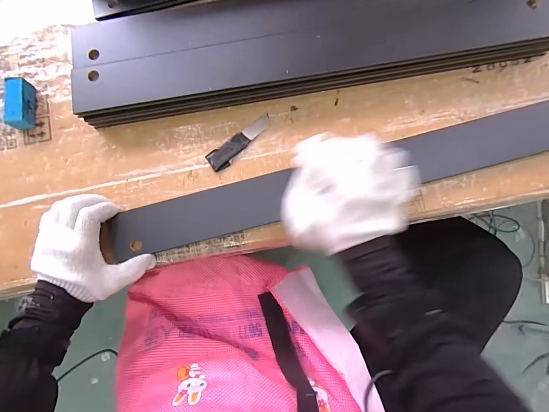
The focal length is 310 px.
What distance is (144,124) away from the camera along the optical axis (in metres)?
0.42

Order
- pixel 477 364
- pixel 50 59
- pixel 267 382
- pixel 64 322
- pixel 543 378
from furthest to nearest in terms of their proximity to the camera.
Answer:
1. pixel 543 378
2. pixel 50 59
3. pixel 267 382
4. pixel 64 322
5. pixel 477 364

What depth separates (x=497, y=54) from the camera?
1.314ft

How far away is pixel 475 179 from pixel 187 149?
369 millimetres

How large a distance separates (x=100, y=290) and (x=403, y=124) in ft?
1.42

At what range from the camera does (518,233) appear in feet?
3.84

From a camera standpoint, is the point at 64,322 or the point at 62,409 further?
the point at 62,409

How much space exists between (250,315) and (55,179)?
0.34 meters

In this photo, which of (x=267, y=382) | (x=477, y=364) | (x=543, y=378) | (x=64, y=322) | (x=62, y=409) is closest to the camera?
(x=477, y=364)

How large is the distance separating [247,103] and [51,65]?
0.924 feet

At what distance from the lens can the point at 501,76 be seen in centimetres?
42.4

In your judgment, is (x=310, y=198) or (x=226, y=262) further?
(x=226, y=262)

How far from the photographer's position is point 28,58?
0.43 meters

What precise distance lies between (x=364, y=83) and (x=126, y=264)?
0.38 metres

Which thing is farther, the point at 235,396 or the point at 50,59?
the point at 50,59

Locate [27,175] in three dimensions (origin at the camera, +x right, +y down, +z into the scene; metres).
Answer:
(-0.330, -0.040, 0.398)

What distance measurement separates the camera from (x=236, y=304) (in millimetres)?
478

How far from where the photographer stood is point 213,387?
0.37m

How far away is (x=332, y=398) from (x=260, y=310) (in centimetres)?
16.3

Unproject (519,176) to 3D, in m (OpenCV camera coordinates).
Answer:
(0.302, -0.034, 0.399)

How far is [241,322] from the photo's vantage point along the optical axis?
46.8cm

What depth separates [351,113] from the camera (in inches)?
16.48

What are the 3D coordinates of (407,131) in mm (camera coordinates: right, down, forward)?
(171, -94, 414)
